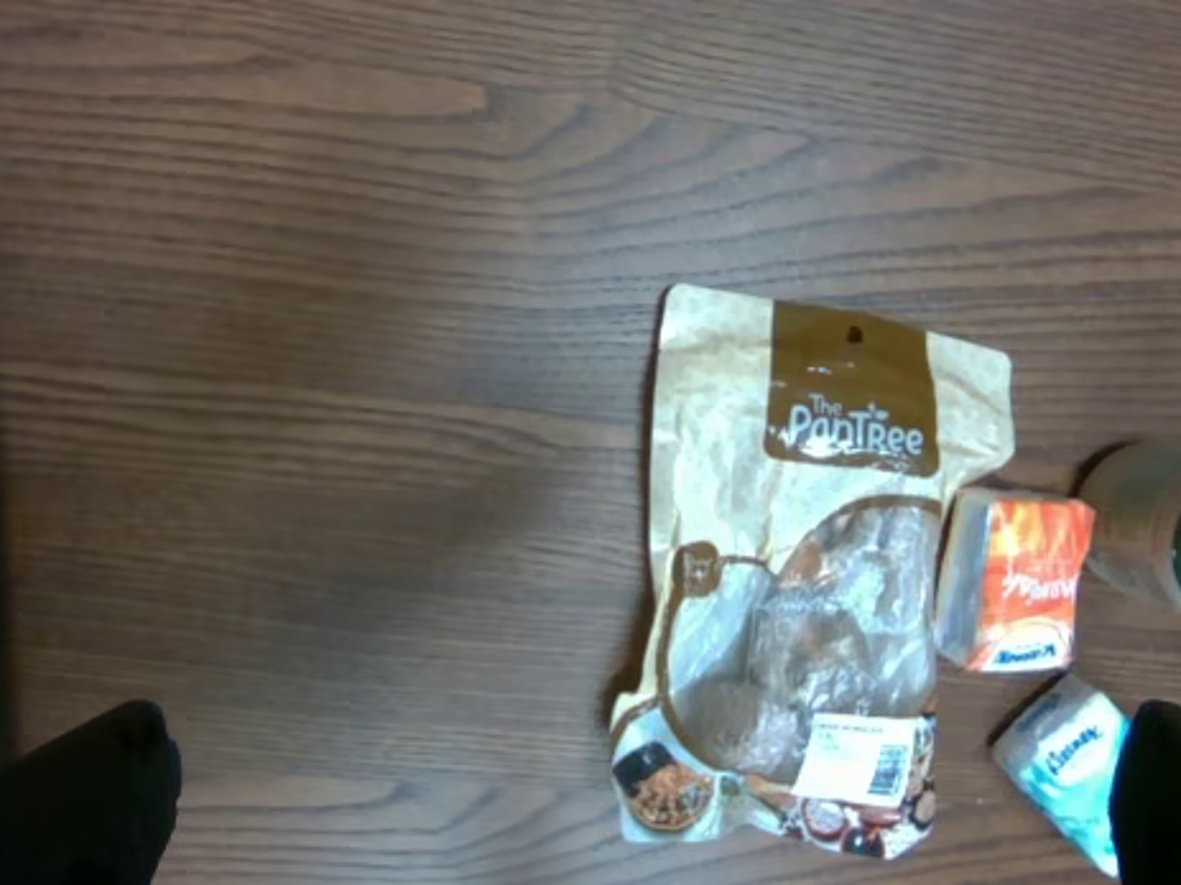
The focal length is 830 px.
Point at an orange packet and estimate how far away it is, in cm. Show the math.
Location: (1021, 534)
Endpoints: (997, 672), (1024, 496)
Size in pixels = sqrt((1024 - 997)^2 + (672 - 496)^2) = 178 px
True size ≈ 7.4 cm
Distance from the camera = focal length * true size / size in pixels = 830 * 7.4 / 178 = 34.5 cm
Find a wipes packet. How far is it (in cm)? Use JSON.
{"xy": [1057, 751], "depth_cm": 35.6}
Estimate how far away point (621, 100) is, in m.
0.32
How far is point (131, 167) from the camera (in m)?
0.30
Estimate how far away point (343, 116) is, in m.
0.31
